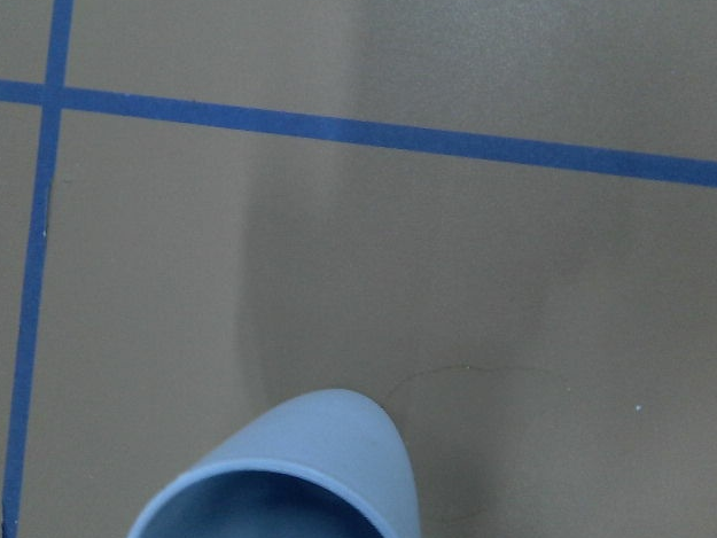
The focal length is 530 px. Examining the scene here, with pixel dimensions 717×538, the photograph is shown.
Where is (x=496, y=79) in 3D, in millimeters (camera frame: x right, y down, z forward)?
(57, -79, 219)

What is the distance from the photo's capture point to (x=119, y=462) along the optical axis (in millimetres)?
255

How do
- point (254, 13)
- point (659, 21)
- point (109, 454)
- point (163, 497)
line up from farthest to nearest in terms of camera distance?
point (109, 454) → point (254, 13) → point (659, 21) → point (163, 497)

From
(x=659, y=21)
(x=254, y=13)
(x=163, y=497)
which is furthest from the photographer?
(x=254, y=13)

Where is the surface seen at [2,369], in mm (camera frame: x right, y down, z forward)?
(-175, 50, 260)

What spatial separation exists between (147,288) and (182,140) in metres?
0.070

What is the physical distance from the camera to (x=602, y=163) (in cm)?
21.6

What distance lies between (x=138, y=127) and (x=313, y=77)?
0.277ft

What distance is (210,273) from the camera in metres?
0.242

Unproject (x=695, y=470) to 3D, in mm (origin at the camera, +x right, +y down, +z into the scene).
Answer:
(140, 84, 219)

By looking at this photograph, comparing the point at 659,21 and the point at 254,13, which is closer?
the point at 659,21

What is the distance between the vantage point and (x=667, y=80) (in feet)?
0.688

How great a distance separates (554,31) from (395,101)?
0.070 meters

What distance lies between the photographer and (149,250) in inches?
9.65

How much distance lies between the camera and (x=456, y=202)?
22.5 centimetres

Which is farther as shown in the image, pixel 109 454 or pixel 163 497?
pixel 109 454

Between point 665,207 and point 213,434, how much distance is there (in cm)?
22.0

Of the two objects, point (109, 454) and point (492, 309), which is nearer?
point (492, 309)

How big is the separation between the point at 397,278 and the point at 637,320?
100 mm

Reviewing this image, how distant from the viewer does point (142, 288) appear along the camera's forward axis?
247mm

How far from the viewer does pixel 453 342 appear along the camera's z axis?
229 mm

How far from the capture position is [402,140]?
226 millimetres
